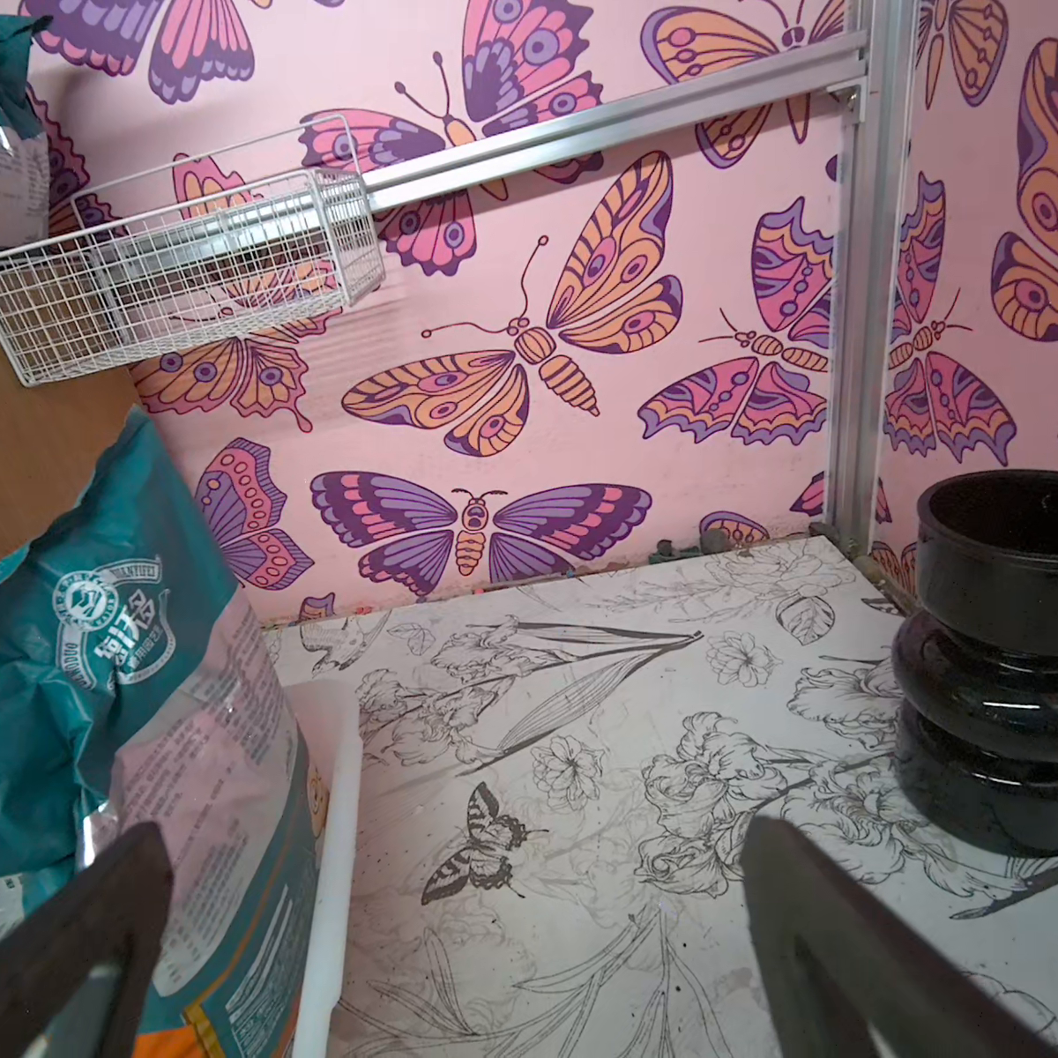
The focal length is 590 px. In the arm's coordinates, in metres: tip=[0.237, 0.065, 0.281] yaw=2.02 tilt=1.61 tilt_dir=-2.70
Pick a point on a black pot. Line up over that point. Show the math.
Black pot: at (976, 718)
Where the gripper would land: below the image
Offset right in the image ≈ 0.232 m
Offset up in the image ≈ 0.177 m
Image right, in the arm's axes = (cos(yaw), sin(yaw)) = (cos(2.02), sin(2.02)) = (-0.434, 0.901)
Image up, in the arm's axes = (-sin(yaw), cos(yaw)) = (-0.901, -0.434)
Move = offset right · image right + offset up · image up = 0.232 · (-0.434, 0.901) + 0.177 · (-0.901, -0.434) = (-0.260, 0.132) m
Target = tip + move = (0.237, 0.065) + (-0.260, 0.132) = (-0.023, 0.197) m
Distance to move = √((-0.260)² + 0.132²) = 0.292 m
Lined up before the move (within 0.02 m)? 0.292 ≥ 0.02, so no
